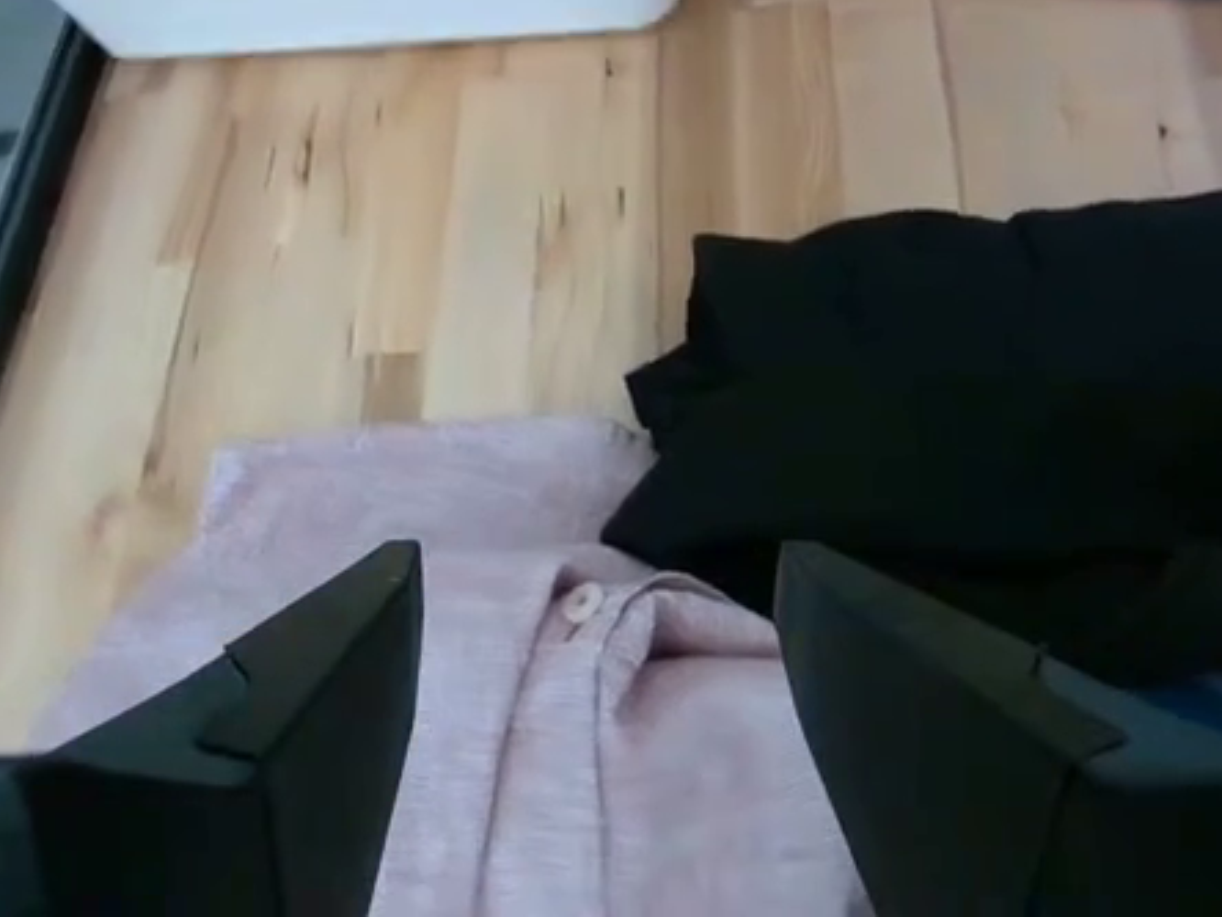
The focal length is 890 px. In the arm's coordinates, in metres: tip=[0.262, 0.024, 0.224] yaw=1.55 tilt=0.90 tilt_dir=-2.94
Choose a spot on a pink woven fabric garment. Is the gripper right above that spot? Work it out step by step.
Pink woven fabric garment: at (612, 791)
Where the gripper would land: (715, 765)
Error right in the image: about -0.026 m
Error up in the image: about -0.006 m
Image right, in the arm's axes = (cos(yaw), sin(yaw)) = (cos(1.55), sin(1.55)) = (0.021, 1.000)
Image up, in the arm's axes = (-sin(yaw), cos(yaw)) = (-1.000, 0.021)
Move = error right * image right + error up * image up = -0.026 * (0.021, 1.000) + (-0.006) * (-1.000, 0.021) = (0.005, -0.026) m
New position = tip + move = (0.262, 0.024) + (0.005, -0.026) = (0.267, -0.002) m
Length of the move = sqrt(0.005^2 + (-0.026)^2) = 0.026 m
Lined up (within 0.02 m)? 0.026 >= 0.02, so no
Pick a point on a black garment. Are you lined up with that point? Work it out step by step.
Black garment: at (1033, 397)
Where the gripper would land: (715, 765)
Error right in the image: about 0.097 m
Error up in the image: about 0.091 m
Image right, in the arm's axes = (cos(yaw), sin(yaw)) = (cos(1.55), sin(1.55)) = (0.021, 1.000)
Image up, in the arm's axes = (-sin(yaw), cos(yaw)) = (-1.000, 0.021)
Move = error right * image right + error up * image up = 0.097 * (0.021, 1.000) + 0.091 * (-1.000, 0.021) = (-0.089, 0.099) m
New position = tip + move = (0.262, 0.024) + (-0.089, 0.099) = (0.173, 0.123) m
Length of the move = sqrt((-0.089)^2 + 0.099^2) = 0.133 m
Lined up (within 0.02 m)? 0.133 >= 0.02, so no
